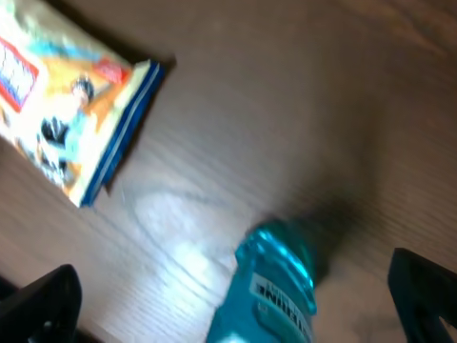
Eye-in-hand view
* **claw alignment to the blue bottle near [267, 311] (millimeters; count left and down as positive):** [-22, 60]
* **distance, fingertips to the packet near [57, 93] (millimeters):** 202
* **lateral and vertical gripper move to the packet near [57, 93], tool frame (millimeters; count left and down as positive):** [124, -28]
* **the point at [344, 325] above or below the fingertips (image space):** below
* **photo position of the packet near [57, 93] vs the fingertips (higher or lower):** higher
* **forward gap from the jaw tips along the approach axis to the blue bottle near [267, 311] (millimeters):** 42
